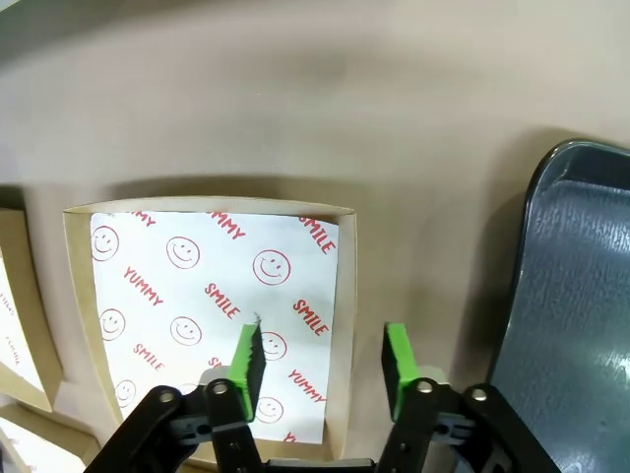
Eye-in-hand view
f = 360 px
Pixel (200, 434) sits 0.09m from the camera.
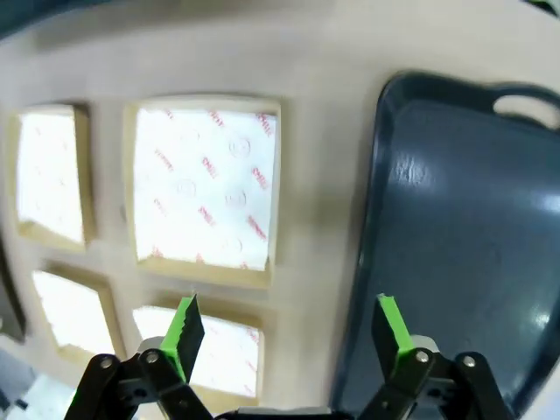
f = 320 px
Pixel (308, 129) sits 0.25m from the camera.
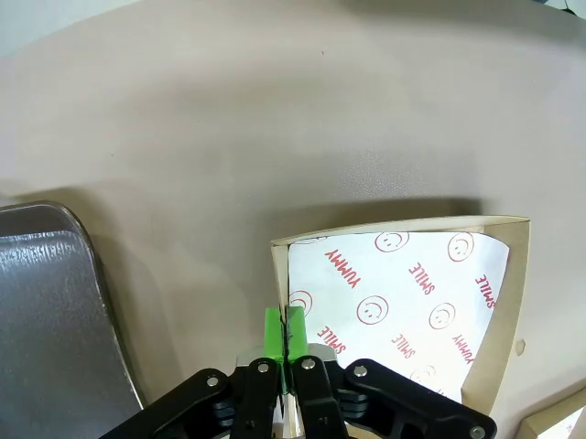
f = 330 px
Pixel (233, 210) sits 0.17m from the camera.
